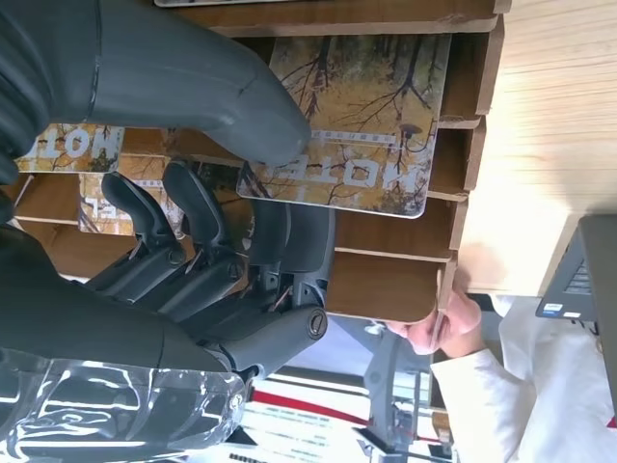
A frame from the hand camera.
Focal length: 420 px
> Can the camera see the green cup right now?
No
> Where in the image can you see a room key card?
(361, 124)
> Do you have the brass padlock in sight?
No
